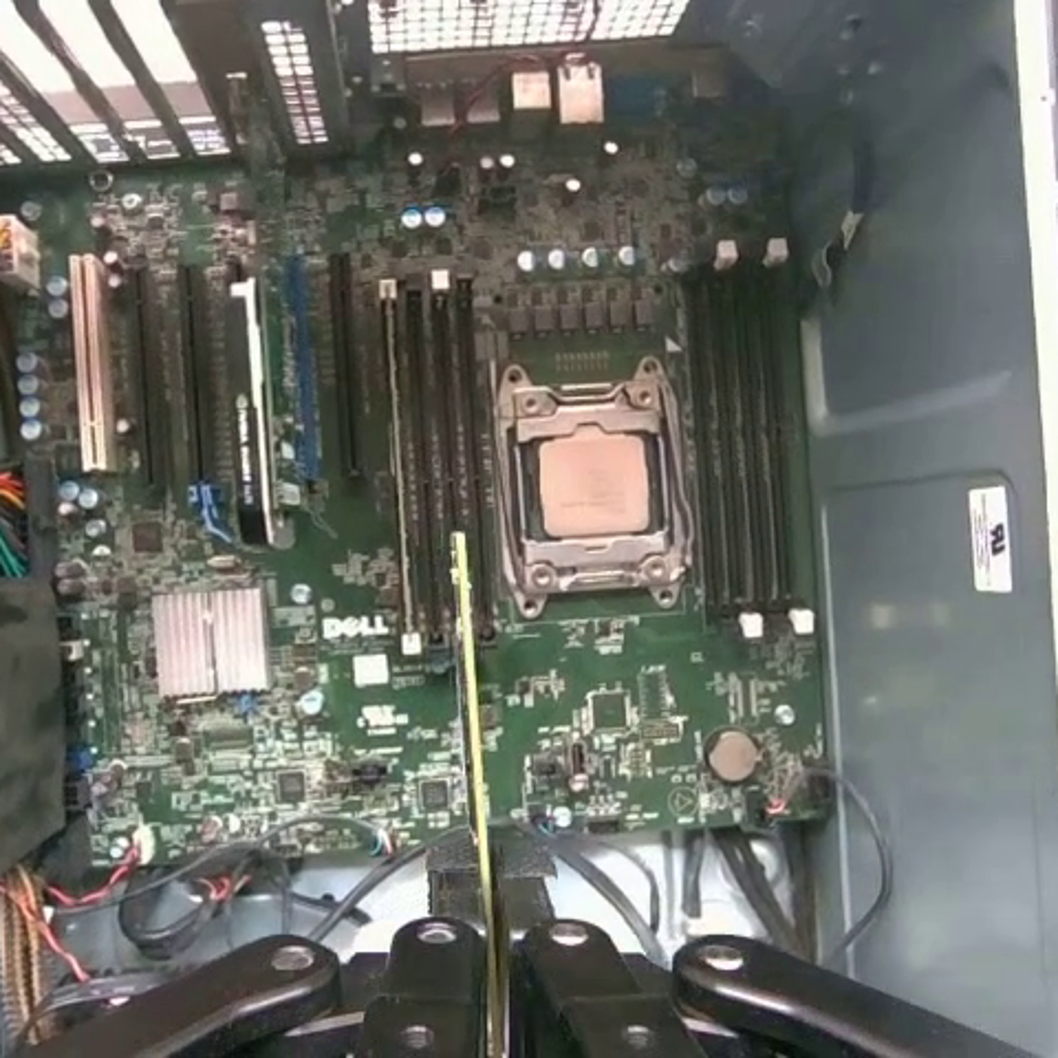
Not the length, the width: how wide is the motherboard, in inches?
Close to 11.9 in.

